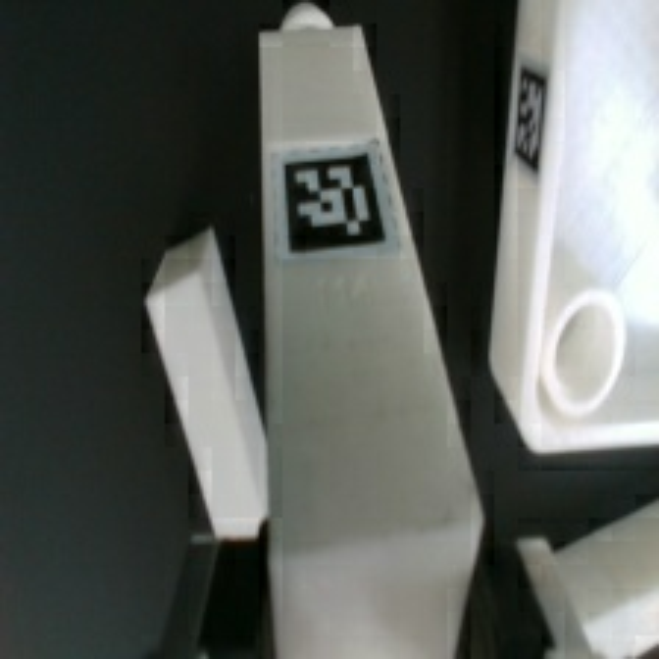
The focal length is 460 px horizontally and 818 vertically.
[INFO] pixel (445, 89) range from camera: 18.9 cm
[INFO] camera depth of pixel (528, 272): 17.9 cm
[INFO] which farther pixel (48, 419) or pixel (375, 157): pixel (48, 419)
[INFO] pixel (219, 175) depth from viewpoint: 18.9 cm
